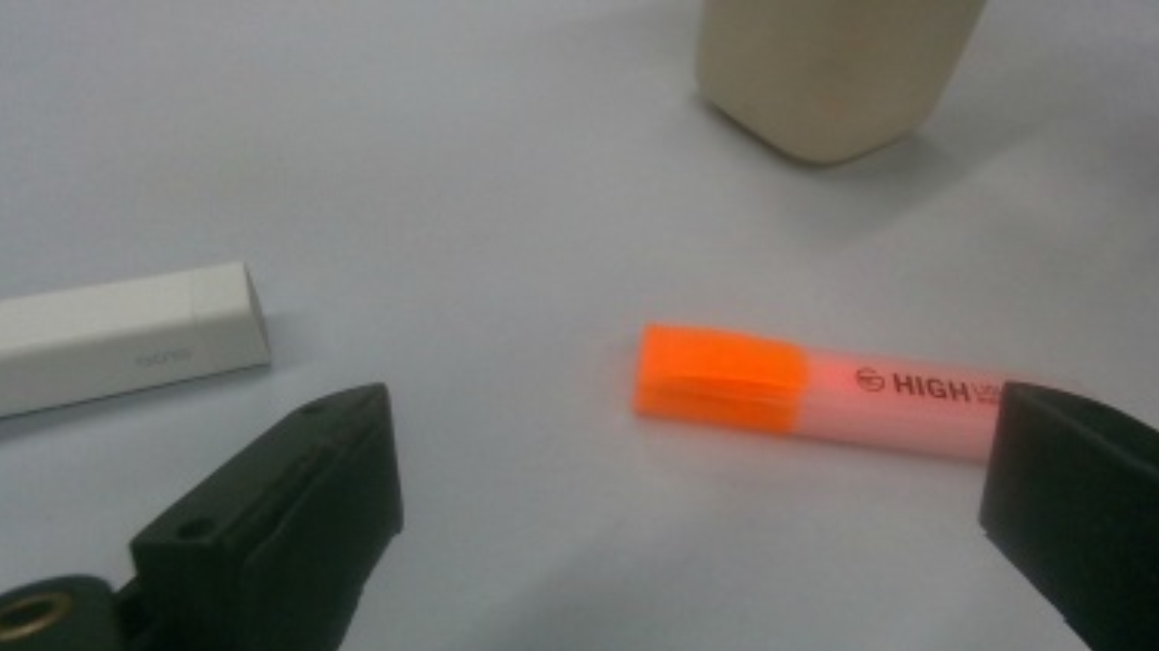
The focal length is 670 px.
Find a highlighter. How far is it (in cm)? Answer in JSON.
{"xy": [836, 390], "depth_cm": 16.3}
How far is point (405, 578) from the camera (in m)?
0.136
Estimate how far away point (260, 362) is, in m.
0.166
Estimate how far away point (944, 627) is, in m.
0.141
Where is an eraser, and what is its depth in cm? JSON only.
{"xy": [109, 344], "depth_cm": 14.6}
